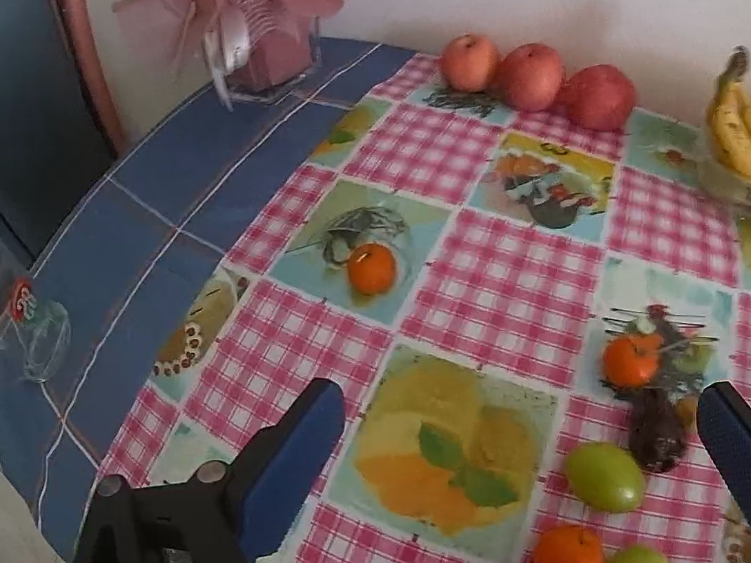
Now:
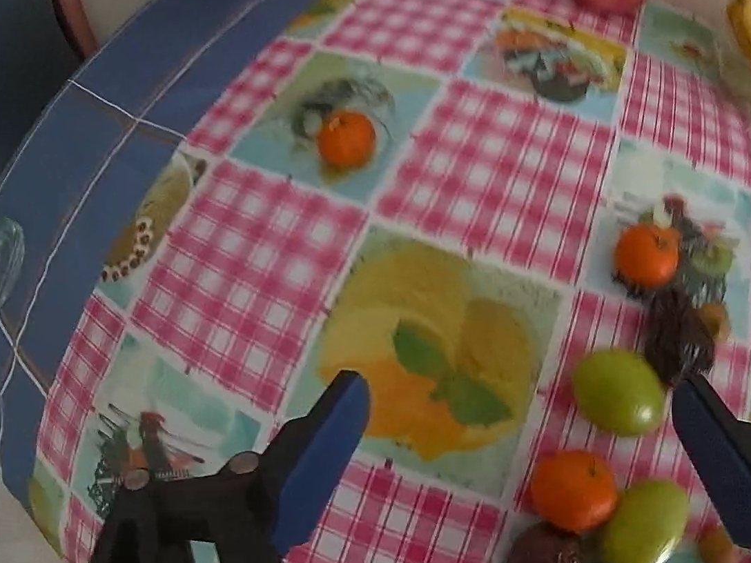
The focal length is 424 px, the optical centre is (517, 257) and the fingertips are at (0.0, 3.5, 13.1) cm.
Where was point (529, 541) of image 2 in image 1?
out of view
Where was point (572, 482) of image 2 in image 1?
[566, 549]
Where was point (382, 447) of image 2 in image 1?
[410, 524]
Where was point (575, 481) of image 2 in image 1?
[567, 548]
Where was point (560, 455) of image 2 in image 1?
[557, 529]
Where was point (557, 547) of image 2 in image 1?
out of view
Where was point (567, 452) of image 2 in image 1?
[564, 527]
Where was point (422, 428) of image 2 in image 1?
[442, 509]
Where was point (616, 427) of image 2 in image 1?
[605, 505]
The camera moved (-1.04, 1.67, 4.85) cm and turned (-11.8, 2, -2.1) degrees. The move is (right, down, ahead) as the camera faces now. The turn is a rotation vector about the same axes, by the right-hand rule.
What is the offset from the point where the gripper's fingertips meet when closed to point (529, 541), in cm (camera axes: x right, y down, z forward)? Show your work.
Match in image 1: out of view, so can't triangulate
Depth by eye ~ 15.4 cm
Right of the camera ~ 0.5 cm
Down from the camera ~ 12.3 cm
Offset = (right, down, depth) - fingertips = (0.5, 12.3, 15.4) - (0.0, 3.5, 13.1) = (0.5, 8.8, 2.3) cm
Would the fingertips close on that exact spot? no
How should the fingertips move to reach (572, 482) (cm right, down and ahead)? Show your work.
Match in image 1: (566, 549)
Lens distortion: too large to triangulate
Depth by eye ~ 16.2 cm
Right of the camera ~ 2.4 cm
Down from the camera ~ 9.6 cm
Offset = (right, down, depth) - fingertips = (2.4, 9.6, 16.2) - (0.0, 3.5, 13.1) = (2.4, 6.1, 3.1) cm
Would the fingertips close on that exact spot? no
